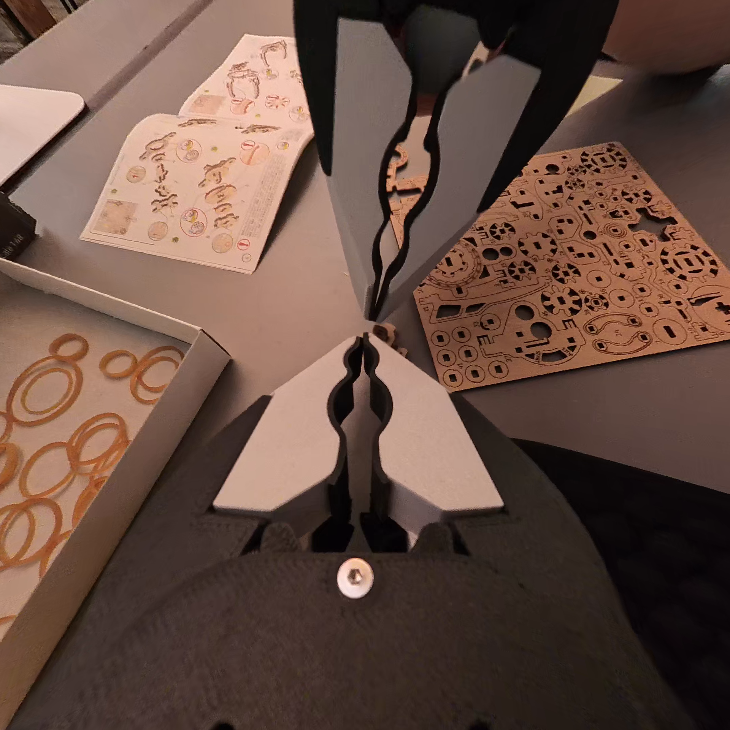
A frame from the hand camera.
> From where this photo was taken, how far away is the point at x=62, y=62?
About 340 millimeters.
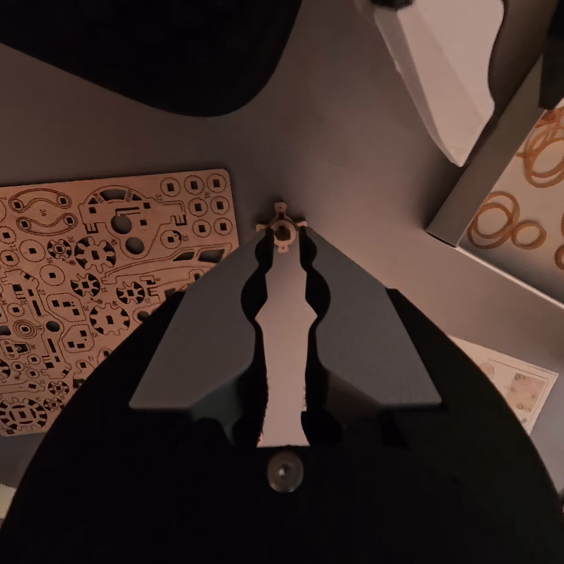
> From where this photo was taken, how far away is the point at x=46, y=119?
About 150 millimeters.
